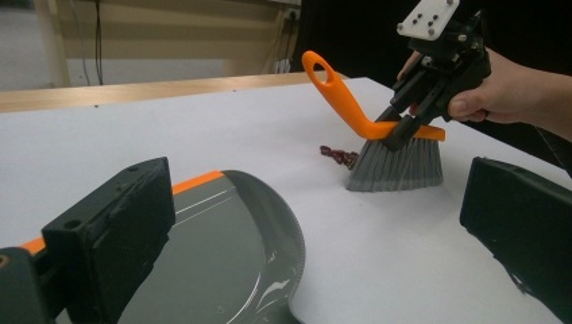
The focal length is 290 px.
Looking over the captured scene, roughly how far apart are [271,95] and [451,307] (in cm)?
39.5

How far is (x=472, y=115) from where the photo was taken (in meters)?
0.322

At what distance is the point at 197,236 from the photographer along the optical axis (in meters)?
0.226

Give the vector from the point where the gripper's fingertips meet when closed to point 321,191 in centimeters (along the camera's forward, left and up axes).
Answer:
(19.9, -2.8, -2.9)

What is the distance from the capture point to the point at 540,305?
24.7 centimetres

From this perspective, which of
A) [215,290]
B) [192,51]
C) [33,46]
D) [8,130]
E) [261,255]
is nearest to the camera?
[215,290]

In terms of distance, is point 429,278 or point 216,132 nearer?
point 429,278

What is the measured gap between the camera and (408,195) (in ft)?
1.115

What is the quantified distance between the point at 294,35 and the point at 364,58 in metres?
0.867

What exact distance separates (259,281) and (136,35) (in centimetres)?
151.8

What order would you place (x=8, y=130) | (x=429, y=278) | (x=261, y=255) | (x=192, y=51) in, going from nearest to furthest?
1. (x=261, y=255)
2. (x=429, y=278)
3. (x=8, y=130)
4. (x=192, y=51)

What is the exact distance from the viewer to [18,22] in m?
2.303

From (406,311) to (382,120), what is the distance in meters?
0.206

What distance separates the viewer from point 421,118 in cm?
30.4

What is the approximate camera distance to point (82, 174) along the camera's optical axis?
9.97 inches

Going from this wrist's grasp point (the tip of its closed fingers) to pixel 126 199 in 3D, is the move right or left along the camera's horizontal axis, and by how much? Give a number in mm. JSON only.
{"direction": "left", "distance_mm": 46}

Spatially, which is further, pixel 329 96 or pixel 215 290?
pixel 329 96

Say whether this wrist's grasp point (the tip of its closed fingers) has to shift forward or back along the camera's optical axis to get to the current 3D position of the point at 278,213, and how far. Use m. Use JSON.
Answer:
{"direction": "forward", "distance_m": 0.124}

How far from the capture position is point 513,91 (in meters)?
0.304

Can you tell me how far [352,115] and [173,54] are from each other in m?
1.483

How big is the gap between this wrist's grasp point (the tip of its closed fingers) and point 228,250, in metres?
0.138

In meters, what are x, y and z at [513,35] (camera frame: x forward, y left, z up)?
(0.786, -0.615, 0.342)

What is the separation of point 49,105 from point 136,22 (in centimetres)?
122.1

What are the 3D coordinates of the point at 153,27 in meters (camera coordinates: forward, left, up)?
(1.399, 0.639, 0.647)

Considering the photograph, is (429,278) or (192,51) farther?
(192,51)

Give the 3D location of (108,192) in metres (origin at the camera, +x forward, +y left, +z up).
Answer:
(0.067, 0.041, -0.007)

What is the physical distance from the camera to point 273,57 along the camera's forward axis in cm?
193.2
